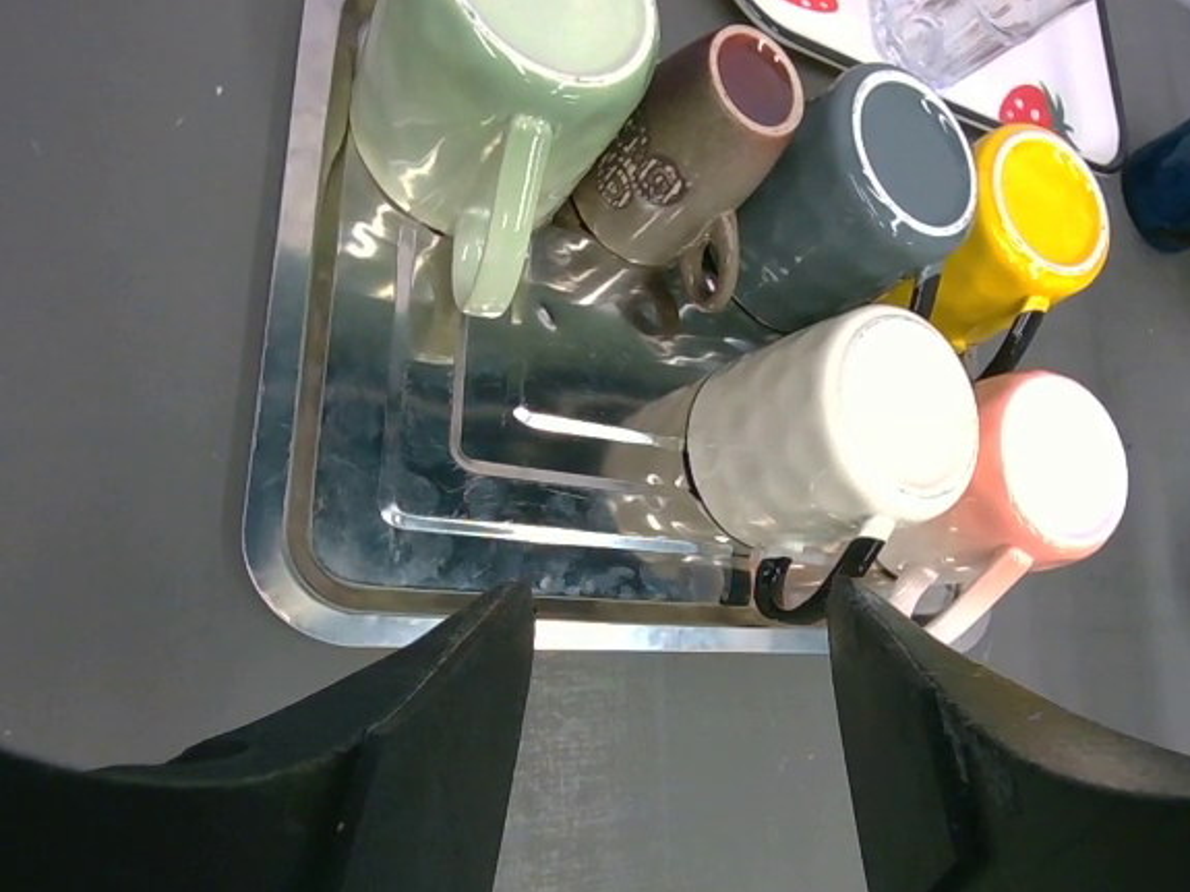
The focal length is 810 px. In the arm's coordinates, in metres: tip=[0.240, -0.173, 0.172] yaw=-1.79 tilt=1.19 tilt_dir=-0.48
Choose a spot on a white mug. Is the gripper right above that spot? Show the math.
White mug: at (828, 423)
Spot straight below the gripper: (437, 644)
Gap right in the picture ≈ 0.105 m
Gap up in the picture ≈ 0.073 m
Picture right, in the arm's axes = (cos(yaw), sin(yaw)) = (cos(-1.79), sin(-1.79)) = (-0.217, -0.976)
Picture up, in the arm's axes = (-sin(yaw), cos(yaw)) = (0.976, -0.217)
Move = gap right × picture right + gap up × picture up = 0.105 × (-0.217, -0.976) + 0.073 × (0.976, -0.217) = (0.048, -0.118) m
Goal = tip + move = (0.240, -0.173) + (0.048, -0.118) = (0.288, -0.291) m
Length of the move = √(0.048² + (-0.118)²) = 0.127 m
Lined up (within 0.02 m)? 0.127 ≥ 0.02, so no
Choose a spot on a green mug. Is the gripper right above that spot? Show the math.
Green mug: at (487, 92)
Spot straight below the gripper: (437, 644)
Gap right in the picture ≈ -0.021 m (as if seen from straight overhead; perspective puts the point's pixel right of the landing spot)
Gap up in the picture ≈ 0.154 m
Picture right, in the arm's axes = (cos(yaw), sin(yaw)) = (cos(-1.79), sin(-1.79)) = (-0.217, -0.976)
Picture up, in the arm's axes = (-sin(yaw), cos(yaw)) = (0.976, -0.217)
Move = gap right × picture right + gap up × picture up = -0.021 × (-0.217, -0.976) + 0.154 × (0.976, -0.217) = (0.155, -0.013) m
Goal = tip + move = (0.240, -0.173) + (0.155, -0.013) = (0.395, -0.186) m
Length of the move = √(0.155² + (-0.013)²) = 0.156 m
Lined up (within 0.02 m)? 0.156 ≥ 0.02, so no
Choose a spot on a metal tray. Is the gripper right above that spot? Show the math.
Metal tray: at (280, 474)
Spot straight below the gripper: (437, 644)
Gap right in the picture ≈ -0.056 m
Gap up in the picture ≈ 0.050 m
Picture right, in the arm's axes = (cos(yaw), sin(yaw)) = (cos(-1.79), sin(-1.79)) = (-0.217, -0.976)
Picture up, in the arm's axes = (-sin(yaw), cos(yaw)) = (0.976, -0.217)
Move = gap right × picture right + gap up × picture up = -0.056 × (-0.217, -0.976) + 0.050 × (0.976, -0.217) = (0.061, 0.044) m
Goal = tip + move = (0.240, -0.173) + (0.061, 0.044) = (0.301, -0.129) m
Length of the move = √(0.061² + 0.044²) = 0.075 m
Lined up (within 0.02 m)? 0.075 ≥ 0.02, so no
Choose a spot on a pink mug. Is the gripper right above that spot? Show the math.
Pink mug: at (1046, 464)
Spot straight below the gripper: (437, 644)
Gap right in the picture ≈ 0.210 m
Gap up in the picture ≈ 0.072 m
Picture right, in the arm's axes = (cos(yaw), sin(yaw)) = (cos(-1.79), sin(-1.79)) = (-0.217, -0.976)
Picture up, in the arm's axes = (-sin(yaw), cos(yaw)) = (0.976, -0.217)
Move = gap right × picture right + gap up × picture up = 0.210 × (-0.217, -0.976) + 0.072 × (0.976, -0.217) = (0.025, -0.221) m
Goal = tip + move = (0.240, -0.173) + (0.025, -0.221) = (0.265, -0.394) m
Length of the move = √(0.025² + (-0.221)²) = 0.222 m
Lined up (within 0.02 m)? 0.222 ≥ 0.02, so no
